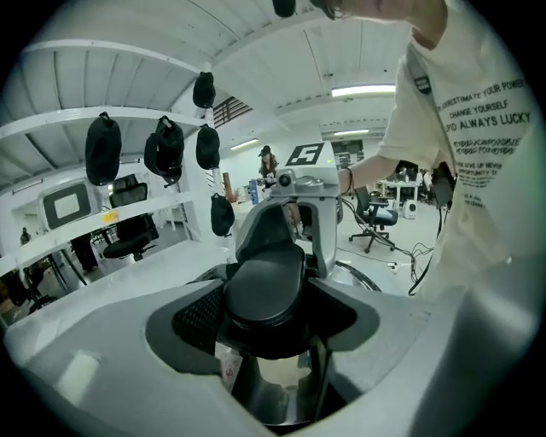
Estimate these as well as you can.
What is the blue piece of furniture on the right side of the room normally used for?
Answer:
It is a chair, used for sitting on.
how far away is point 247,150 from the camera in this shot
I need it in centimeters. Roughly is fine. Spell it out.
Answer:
Four hundred fifty-nine centimetres.
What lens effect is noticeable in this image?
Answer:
Fisheye distortion with dark corners
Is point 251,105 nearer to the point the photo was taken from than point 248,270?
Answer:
Nope.
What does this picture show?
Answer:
A wide fisheye view of a bright white workshop or office, with a grey and black device in front, black bags hanging on the left, office chairs, and a person in a printed pale T-shirt on the right.
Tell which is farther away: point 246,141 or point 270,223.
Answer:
Point 246,141.
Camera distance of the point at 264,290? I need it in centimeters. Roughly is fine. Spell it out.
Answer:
Nine centimetres.
